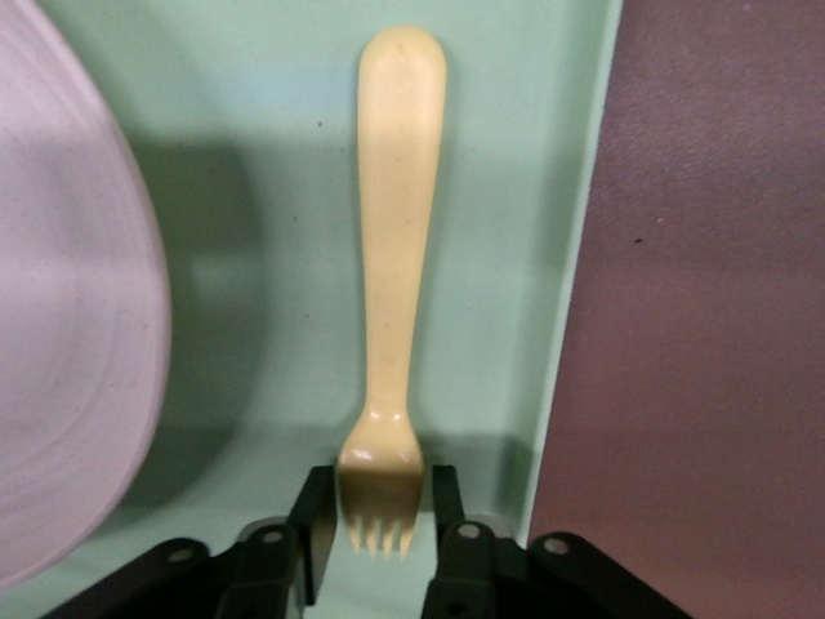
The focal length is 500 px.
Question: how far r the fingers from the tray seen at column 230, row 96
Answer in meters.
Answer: 0.126 m

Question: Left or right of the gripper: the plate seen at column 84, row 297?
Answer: left

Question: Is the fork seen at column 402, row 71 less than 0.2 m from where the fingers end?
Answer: yep

